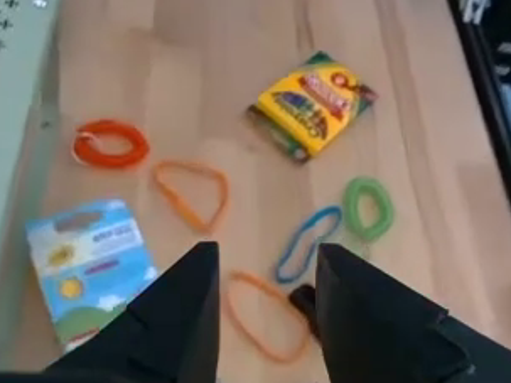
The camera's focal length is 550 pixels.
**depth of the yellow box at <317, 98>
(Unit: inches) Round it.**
19 in.

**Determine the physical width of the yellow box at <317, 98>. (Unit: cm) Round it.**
7 cm.

